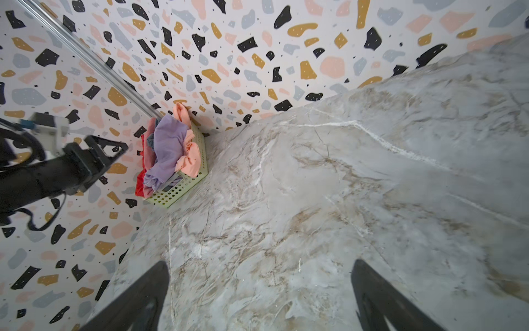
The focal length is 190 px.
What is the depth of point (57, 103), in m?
0.578
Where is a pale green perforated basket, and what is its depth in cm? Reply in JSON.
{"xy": [162, 199], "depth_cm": 60.2}
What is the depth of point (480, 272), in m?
0.191
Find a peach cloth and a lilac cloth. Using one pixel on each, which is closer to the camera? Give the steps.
Peach cloth: pixel (188, 163), depth ≈ 53.3 cm
Lilac cloth: pixel (171, 130), depth ≈ 58.9 cm
Compare the depths: 53.3 < 58.9
Closer: peach cloth
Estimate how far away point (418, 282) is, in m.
0.211
